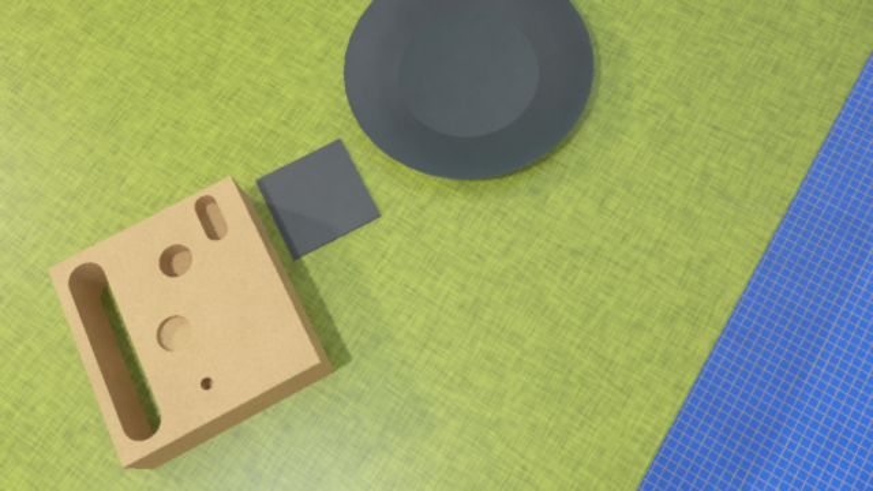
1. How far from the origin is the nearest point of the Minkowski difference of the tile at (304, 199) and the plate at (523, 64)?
0.028 m.
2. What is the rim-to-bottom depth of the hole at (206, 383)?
0.015 m.
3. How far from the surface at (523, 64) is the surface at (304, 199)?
0.254 m.
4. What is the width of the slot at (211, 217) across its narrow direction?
0.021 m.
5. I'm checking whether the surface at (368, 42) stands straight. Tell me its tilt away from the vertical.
70°.
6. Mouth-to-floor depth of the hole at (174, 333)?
0.008 m.
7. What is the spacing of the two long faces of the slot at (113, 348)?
0.033 m.
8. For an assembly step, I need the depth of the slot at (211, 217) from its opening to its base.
0.020 m.
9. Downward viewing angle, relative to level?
72°.
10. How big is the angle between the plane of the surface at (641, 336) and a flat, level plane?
0°.
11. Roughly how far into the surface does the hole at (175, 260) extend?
0.021 m.
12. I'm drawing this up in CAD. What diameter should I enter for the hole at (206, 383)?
0.011 m.
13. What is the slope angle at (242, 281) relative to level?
0°.
